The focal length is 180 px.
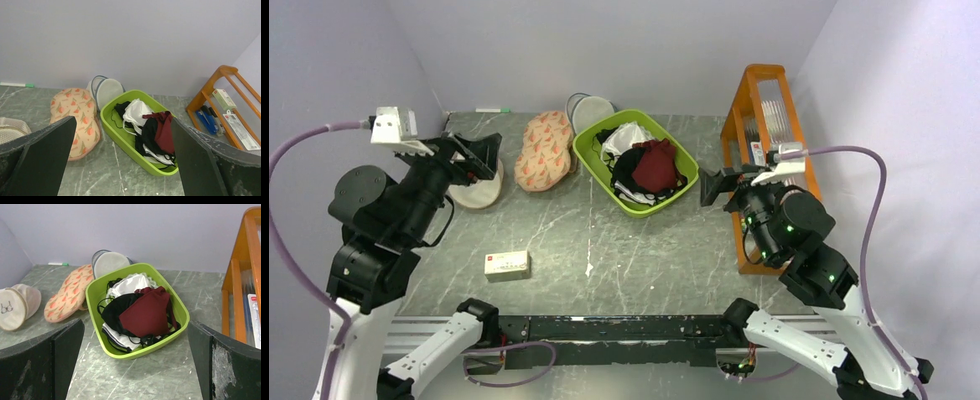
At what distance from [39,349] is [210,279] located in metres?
0.716

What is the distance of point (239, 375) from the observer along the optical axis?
0.068m

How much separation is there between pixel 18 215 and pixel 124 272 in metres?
0.536

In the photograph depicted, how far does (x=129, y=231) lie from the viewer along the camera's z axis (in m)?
0.691

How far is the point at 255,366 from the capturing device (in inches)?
2.26

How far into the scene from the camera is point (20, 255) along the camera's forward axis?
3.075 ft

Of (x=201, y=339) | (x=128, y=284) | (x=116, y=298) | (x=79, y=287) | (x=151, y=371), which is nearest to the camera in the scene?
(x=201, y=339)

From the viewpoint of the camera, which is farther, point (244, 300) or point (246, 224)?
point (244, 300)

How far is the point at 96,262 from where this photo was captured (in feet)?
2.344

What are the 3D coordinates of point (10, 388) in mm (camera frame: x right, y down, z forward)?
(-46, 33, 71)

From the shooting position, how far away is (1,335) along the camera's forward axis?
70.9 cm

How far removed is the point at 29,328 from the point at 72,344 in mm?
679

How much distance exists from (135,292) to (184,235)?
0.910 feet

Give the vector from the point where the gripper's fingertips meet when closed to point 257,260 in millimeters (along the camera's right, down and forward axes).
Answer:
(238, -97, 168)

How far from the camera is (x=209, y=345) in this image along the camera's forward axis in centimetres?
9.7

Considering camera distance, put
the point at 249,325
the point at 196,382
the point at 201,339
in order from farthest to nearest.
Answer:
the point at 196,382 → the point at 249,325 → the point at 201,339

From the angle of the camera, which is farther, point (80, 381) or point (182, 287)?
point (182, 287)

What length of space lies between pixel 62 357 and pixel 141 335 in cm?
41.2

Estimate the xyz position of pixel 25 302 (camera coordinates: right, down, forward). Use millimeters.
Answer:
(-386, 2, 673)

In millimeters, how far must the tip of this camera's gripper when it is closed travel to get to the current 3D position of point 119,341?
372

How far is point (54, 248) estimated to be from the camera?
881 millimetres

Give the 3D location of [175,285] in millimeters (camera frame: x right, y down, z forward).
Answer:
(183, -67, 706)

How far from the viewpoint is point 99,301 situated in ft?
2.239

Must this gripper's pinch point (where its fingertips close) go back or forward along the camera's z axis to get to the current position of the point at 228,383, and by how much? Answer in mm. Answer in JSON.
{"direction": "back", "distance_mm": 73}

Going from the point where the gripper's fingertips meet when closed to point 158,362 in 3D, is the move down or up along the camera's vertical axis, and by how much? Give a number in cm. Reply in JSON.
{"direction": "down", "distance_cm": 16.1}

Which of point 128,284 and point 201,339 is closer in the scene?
point 201,339

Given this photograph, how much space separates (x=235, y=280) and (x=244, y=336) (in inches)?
6.80
